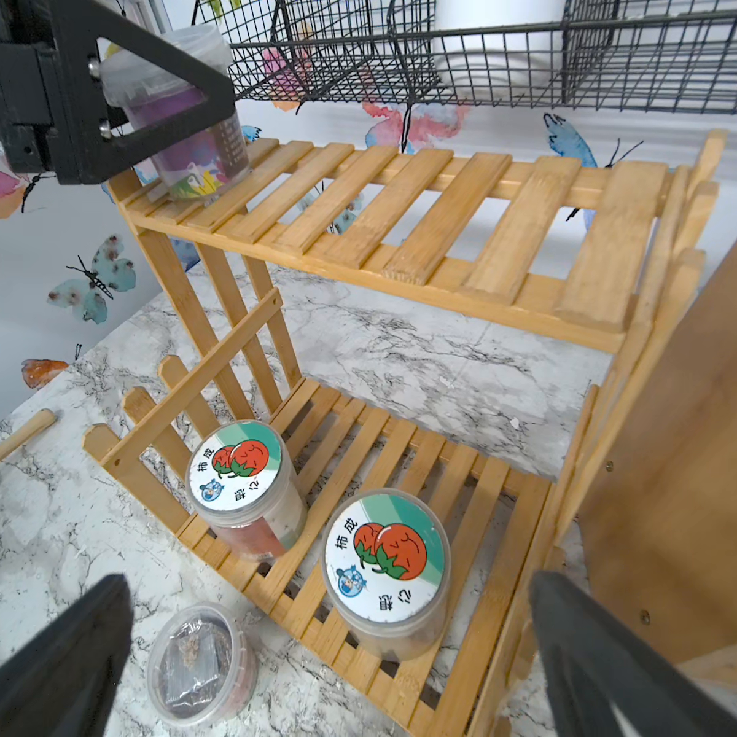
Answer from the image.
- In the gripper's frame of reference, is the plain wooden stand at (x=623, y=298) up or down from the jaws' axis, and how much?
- Up: 47 mm
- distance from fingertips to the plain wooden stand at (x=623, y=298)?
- Around 126 mm
